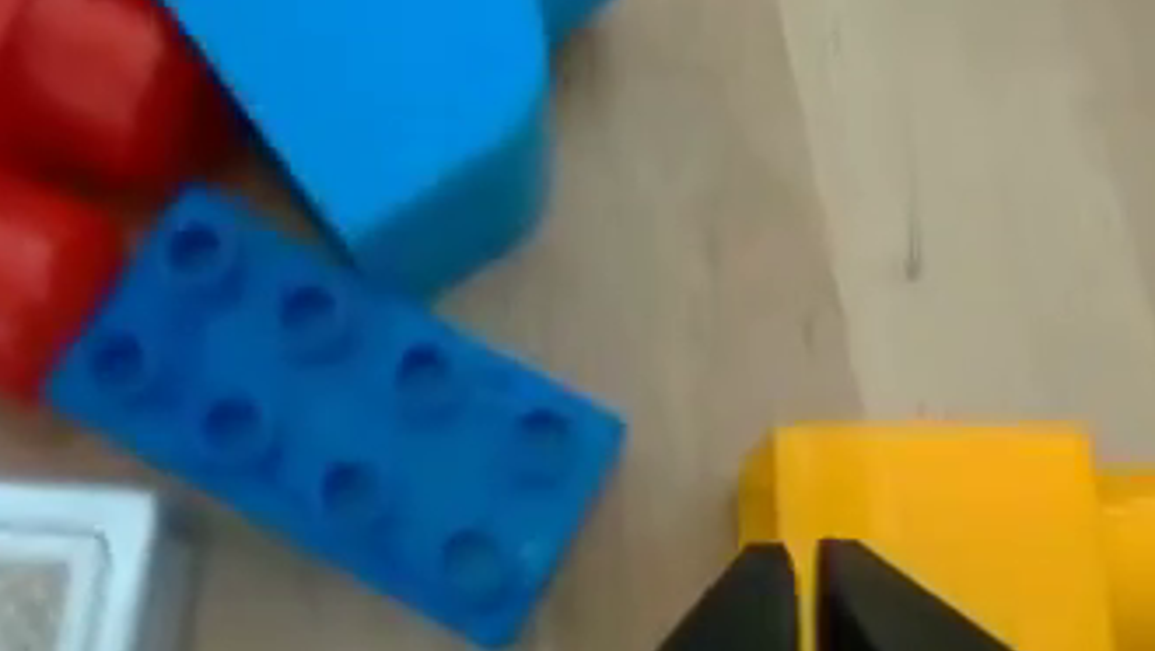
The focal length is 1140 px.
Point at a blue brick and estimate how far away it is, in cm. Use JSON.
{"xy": [274, 379], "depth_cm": 13.5}
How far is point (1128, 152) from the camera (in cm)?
17.6
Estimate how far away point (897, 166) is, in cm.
17.2
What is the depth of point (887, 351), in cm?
16.4
